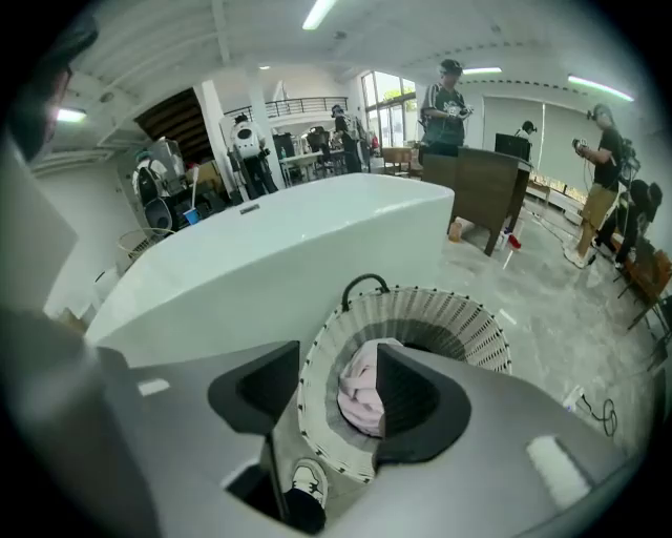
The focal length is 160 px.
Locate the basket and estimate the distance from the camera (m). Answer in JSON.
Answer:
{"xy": [462, 314], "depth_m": 0.339}

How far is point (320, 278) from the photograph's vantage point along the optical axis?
0.34m

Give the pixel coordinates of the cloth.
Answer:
(361, 405)

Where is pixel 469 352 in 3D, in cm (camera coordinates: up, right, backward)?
(-23.4, 35.2, -32.0)

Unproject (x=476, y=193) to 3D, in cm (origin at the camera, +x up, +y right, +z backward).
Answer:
(54.0, 104.2, -91.5)

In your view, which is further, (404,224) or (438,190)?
(438,190)

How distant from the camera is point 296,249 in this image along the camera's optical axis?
28.6cm

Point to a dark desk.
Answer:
(489, 185)

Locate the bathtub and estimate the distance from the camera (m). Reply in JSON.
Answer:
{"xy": [274, 252], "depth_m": 0.270}

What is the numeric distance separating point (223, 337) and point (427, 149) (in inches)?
80.22

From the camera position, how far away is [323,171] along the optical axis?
3198 mm

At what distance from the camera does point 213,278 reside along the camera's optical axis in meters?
0.23

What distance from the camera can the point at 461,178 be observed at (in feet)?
3.15

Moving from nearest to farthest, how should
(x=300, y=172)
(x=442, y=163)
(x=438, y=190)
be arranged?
(x=438, y=190) < (x=442, y=163) < (x=300, y=172)

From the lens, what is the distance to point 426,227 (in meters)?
0.45

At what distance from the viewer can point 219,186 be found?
2.17 m

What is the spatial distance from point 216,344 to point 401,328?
0.51 m

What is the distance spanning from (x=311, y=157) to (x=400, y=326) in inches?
113.92

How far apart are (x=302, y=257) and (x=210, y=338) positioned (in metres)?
0.28

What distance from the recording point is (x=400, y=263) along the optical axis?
461 millimetres

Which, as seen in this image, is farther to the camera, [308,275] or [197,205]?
[197,205]
